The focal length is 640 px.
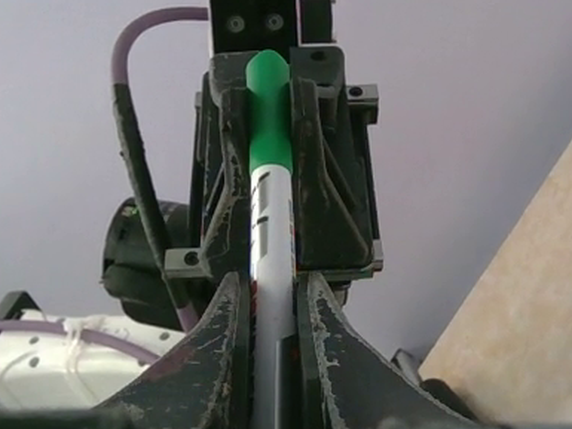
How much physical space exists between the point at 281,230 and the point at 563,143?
68.8 cm

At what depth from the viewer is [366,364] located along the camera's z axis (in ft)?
0.292

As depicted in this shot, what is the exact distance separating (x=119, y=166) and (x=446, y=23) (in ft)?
1.312

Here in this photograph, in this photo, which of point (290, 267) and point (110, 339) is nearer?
point (290, 267)

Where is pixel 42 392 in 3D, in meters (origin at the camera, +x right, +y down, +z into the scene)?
(-0.158, 0.115, 0.421)

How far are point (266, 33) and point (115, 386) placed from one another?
238mm

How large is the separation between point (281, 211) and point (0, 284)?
0.705 meters

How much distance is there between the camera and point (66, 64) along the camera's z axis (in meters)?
0.700

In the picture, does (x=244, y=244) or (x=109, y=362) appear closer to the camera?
(x=244, y=244)

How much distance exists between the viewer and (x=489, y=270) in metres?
0.709

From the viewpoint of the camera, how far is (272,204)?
0.149 meters

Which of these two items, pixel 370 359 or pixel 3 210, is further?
pixel 3 210

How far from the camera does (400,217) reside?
759mm

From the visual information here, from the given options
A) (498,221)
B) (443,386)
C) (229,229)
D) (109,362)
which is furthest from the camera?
(498,221)

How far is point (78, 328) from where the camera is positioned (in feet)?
1.419

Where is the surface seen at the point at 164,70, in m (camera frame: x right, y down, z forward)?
(-0.133, -0.158, 0.701)

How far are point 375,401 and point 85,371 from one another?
0.365 meters

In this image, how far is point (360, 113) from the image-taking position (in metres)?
0.266

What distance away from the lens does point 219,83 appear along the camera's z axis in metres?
0.253

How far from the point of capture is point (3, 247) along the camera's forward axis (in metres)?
0.751

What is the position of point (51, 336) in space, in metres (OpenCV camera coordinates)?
(-0.158, 0.082, 0.438)

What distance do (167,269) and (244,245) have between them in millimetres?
39

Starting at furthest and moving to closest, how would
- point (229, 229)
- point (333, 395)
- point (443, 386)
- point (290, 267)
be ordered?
1. point (443, 386)
2. point (229, 229)
3. point (290, 267)
4. point (333, 395)
